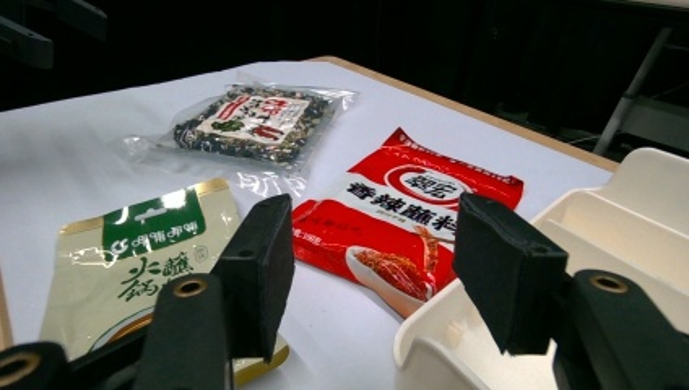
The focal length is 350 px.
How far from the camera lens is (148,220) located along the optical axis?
0.28 metres

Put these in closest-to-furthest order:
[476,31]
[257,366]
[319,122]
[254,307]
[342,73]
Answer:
[254,307] → [257,366] → [319,122] → [342,73] → [476,31]

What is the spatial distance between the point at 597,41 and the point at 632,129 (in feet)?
1.68

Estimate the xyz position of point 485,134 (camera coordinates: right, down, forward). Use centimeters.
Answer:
(18.0, -7.8, 44.9)

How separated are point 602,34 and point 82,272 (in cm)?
211.4

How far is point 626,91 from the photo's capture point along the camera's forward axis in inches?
53.11

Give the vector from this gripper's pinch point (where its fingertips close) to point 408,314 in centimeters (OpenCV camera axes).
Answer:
(3.2, 6.9, 11.0)

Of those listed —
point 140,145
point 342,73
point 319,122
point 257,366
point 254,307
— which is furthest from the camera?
point 342,73

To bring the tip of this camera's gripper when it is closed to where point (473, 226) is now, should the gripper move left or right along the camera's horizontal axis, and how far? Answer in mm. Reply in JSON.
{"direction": "right", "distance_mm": 24}

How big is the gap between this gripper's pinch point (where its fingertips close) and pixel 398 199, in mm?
211

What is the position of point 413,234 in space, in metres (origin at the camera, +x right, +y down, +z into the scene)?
(0.052, 0.030, 0.266)

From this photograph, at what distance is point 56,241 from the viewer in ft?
0.90

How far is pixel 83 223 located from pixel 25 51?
12.9 cm

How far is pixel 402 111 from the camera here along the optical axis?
0.49 m

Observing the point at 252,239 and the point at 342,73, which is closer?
the point at 252,239

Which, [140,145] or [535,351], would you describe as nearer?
[535,351]

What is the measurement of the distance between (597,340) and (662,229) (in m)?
0.22

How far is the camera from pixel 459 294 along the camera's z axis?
194 mm

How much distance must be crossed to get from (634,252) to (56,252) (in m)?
0.41

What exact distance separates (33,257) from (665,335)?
1.145ft

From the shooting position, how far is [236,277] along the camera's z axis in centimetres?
6.9

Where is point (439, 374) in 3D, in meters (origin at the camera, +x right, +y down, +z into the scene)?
(0.033, 0.062, 0.122)

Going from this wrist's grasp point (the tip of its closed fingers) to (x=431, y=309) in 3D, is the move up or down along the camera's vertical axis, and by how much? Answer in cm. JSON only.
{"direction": "down", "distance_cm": 5.0}

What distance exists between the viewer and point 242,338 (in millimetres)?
72

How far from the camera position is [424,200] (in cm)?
31.9

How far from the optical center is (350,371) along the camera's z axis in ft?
0.66
